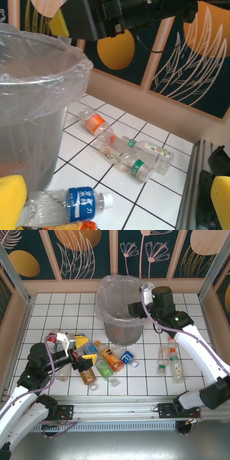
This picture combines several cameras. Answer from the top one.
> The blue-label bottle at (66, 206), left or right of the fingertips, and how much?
9.1 centimetres left
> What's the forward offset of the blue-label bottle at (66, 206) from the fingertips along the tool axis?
16.3 centimetres
